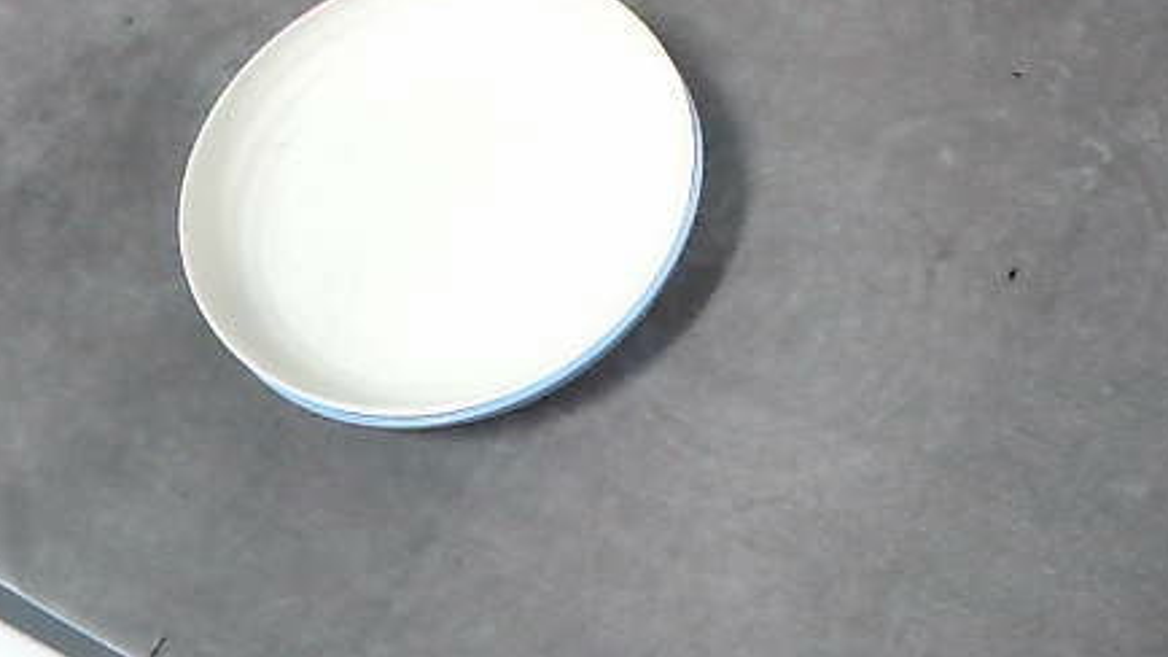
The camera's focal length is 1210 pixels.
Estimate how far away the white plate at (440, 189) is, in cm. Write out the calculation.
Physical size ≈ 20.0 cm
Edges: (221, 339), (660, 47)
Size in the image = √((660 - 221)² + (339 - 47)²) = 527 px
Distance from the camera = focal length · physical size / size in the image = 1210 · 20.0 / 527 = 45.9 cm
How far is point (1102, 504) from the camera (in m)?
0.380
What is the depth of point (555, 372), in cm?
42.3
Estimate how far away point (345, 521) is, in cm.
44.3
